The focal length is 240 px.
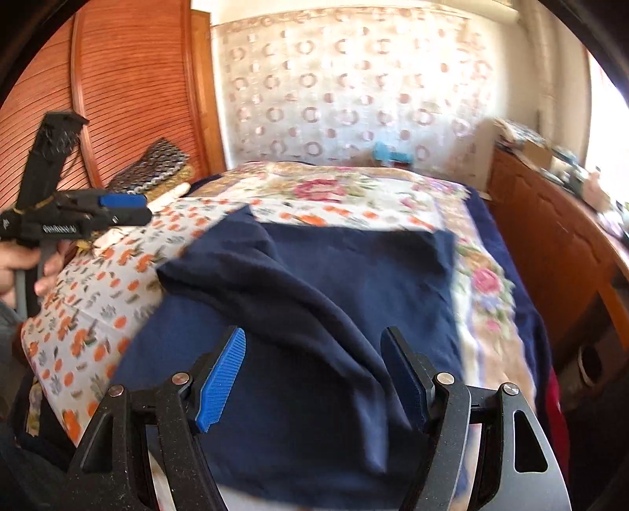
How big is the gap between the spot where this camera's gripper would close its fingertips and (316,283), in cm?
14.9

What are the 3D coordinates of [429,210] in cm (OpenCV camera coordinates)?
(52.2, -26.6, 99.8)

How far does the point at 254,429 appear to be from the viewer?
0.482 ft

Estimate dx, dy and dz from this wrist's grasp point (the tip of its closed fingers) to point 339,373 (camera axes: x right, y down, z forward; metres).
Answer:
(0.018, 0.043, 0.044)

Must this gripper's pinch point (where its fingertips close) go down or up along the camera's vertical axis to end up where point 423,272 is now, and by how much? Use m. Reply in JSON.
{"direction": "up", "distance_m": 0.032}

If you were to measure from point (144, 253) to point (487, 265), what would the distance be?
37.07 inches

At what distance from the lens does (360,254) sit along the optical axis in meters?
0.32

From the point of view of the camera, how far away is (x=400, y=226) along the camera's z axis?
38.1cm

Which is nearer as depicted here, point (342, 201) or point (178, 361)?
point (178, 361)

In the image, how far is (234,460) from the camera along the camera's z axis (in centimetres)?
12.6

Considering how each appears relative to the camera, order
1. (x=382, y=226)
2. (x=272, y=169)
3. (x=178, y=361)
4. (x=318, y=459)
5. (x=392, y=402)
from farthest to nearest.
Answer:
(x=272, y=169) > (x=382, y=226) > (x=178, y=361) > (x=392, y=402) > (x=318, y=459)

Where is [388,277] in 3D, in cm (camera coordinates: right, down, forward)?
(9.0, 1.1, 28.5)

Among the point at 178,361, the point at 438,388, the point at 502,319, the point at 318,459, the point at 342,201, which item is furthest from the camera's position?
the point at 342,201

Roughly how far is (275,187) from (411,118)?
1.27 meters

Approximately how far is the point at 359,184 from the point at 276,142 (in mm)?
1150

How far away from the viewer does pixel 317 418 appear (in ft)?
0.51

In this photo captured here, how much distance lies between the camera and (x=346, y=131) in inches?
69.44

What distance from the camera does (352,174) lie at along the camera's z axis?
136.0 cm

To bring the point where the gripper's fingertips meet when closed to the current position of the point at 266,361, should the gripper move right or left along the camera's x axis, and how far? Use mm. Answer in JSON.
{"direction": "left", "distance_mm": 41}

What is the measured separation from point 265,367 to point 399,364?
0.440 ft

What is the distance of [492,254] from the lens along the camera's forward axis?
734 millimetres

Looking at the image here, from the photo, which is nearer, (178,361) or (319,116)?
(178,361)

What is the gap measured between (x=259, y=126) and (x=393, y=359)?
2.29 metres

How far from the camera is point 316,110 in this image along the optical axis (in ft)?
5.58

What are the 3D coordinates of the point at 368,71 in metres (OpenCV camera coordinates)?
(0.420, -1.523, 1.388)

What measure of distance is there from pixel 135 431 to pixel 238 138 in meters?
2.43

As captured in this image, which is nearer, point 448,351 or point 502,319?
point 448,351
